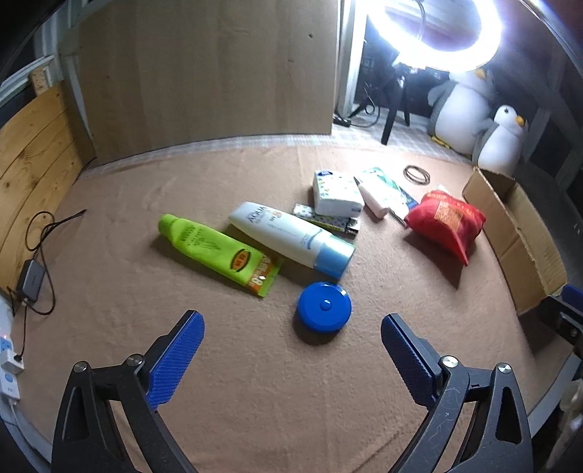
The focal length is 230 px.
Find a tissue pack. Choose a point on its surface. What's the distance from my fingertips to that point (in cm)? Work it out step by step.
Where the fingertips would meet: at (292, 307), depth ≈ 13.1 cm
Tissue pack: at (336, 193), depth ≈ 24.8 cm
Forward = object depth - fingertip depth = 24.8 - 13.1 = 11.7 cm
Right of the fingertips ≈ 5.0 cm
Down from the fingertips ≈ -9.8 cm
Distance = √(forward² + right² + down²) = √(11.7² + 5.0² + (-9.8)²) = 16.1 cm
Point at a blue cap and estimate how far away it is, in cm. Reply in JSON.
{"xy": [334, 259], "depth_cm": 21.1}
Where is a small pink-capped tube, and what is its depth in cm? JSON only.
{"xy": [372, 200], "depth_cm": 27.6}
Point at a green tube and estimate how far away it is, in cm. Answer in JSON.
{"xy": [215, 247], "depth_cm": 23.0}
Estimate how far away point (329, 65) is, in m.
0.30
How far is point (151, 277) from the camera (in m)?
0.22
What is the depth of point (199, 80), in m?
0.30
